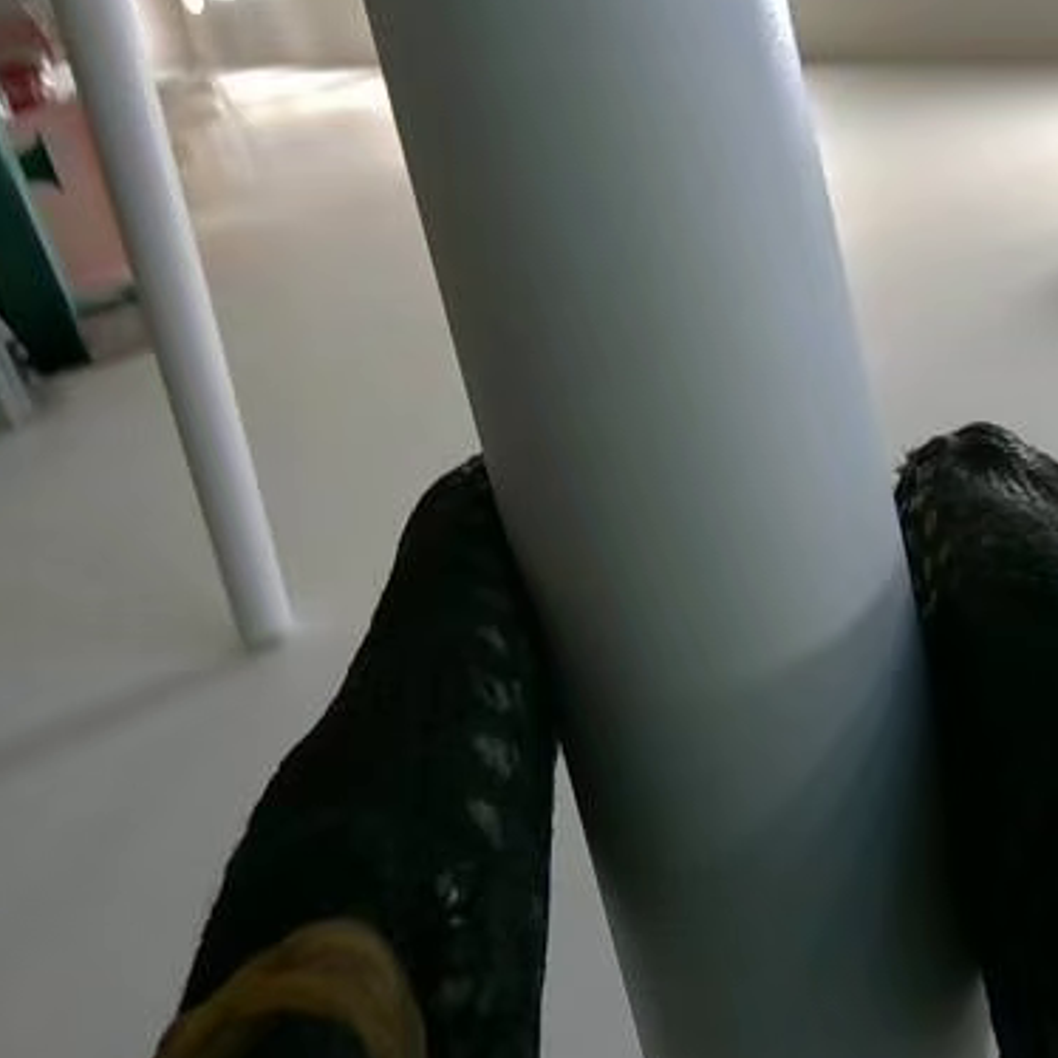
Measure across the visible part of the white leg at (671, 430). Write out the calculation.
True size ≈ 2.5 cm
Edge pixels: (492, 477), (867, 379)
Size in the image = √((867 - 492)² + (477 - 379)²) = 388 px
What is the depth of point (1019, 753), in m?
0.063
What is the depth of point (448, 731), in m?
0.064
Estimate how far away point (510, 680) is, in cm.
7.0
